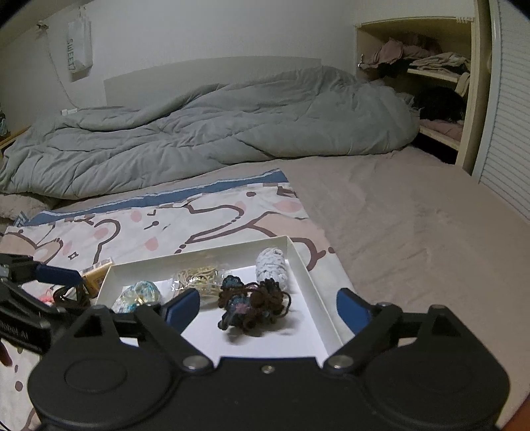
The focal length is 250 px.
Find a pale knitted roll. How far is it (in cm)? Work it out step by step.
Position in the image: (272, 269)
Opposite edges: (255, 268), (286, 268)
Size in the image = 286 − 255 = 31 px
Physical size ≈ 4.7 cm
Depth = focal length × physical size ÷ size in the image = 250 × 4.7 ÷ 31 = 37.9 cm
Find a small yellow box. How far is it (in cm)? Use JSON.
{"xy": [96, 275], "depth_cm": 35.1}
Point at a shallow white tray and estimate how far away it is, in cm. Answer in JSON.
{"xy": [311, 295], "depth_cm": 32.2}
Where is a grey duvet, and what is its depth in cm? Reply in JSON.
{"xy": [199, 133], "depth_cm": 77.1}
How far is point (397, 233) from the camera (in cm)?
48.8
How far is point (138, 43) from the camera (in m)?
0.837
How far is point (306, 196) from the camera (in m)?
0.616
